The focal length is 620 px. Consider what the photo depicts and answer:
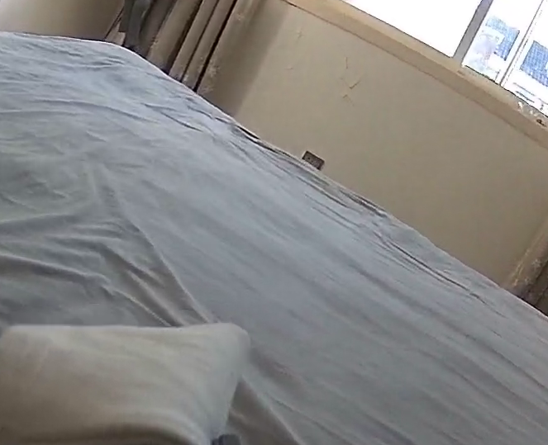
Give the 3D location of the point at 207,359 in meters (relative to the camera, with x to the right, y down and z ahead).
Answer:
(-0.018, 0.037, 0.166)

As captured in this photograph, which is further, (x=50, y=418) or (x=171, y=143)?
(x=171, y=143)

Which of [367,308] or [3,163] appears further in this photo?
[367,308]

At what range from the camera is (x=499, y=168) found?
232.2 cm

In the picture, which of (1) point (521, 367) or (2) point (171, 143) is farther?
(2) point (171, 143)

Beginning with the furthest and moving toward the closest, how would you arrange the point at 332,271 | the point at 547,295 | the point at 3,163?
the point at 547,295 → the point at 332,271 → the point at 3,163

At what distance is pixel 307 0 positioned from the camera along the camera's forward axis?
242.4cm

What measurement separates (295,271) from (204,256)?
0.149 m

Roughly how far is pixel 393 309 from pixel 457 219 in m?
1.712

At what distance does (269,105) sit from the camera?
250.9 cm

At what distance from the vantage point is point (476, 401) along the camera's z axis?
0.630 metres

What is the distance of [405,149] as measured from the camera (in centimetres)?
240.7

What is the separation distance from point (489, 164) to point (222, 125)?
1.366 meters

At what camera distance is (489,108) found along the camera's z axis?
231.7 cm

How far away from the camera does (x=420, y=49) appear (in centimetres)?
236.8

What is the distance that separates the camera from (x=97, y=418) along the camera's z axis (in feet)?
0.438

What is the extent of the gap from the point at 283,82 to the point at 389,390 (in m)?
2.076

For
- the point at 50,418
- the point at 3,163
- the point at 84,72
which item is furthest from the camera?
the point at 84,72

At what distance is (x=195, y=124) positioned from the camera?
48.51 inches

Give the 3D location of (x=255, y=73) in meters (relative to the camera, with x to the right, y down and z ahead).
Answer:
(-0.065, -0.618, 2.503)

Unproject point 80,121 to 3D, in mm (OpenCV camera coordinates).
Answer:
(-271, -149, 847)

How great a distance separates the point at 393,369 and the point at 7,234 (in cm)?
38.2

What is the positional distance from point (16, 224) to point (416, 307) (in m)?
0.562
